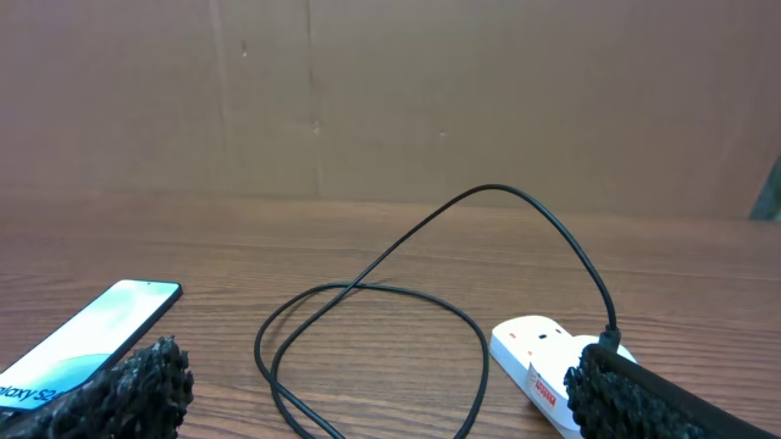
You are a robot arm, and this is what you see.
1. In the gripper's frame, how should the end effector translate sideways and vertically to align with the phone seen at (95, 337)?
left 25.9 cm / down 16.9 cm
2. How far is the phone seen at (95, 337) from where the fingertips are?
36.7 cm
